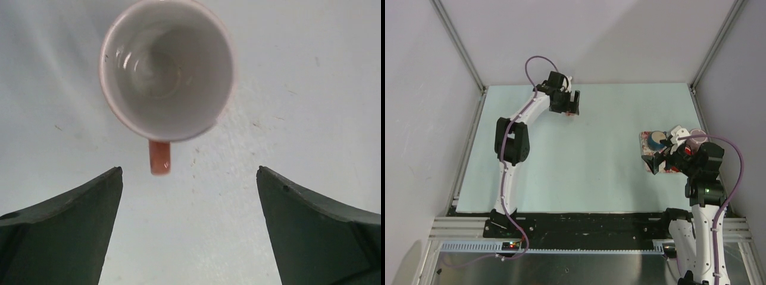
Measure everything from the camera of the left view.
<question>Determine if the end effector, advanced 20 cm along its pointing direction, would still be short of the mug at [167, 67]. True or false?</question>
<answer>False</answer>
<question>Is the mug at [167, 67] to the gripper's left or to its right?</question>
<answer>Left</answer>
